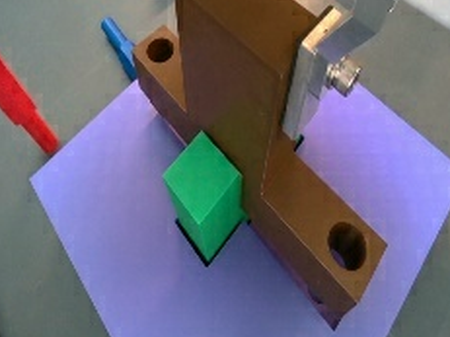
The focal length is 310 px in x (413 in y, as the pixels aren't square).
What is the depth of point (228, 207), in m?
0.18
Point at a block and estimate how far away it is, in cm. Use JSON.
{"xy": [205, 187], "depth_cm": 16.5}
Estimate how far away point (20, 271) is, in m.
0.26
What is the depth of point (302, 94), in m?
0.12
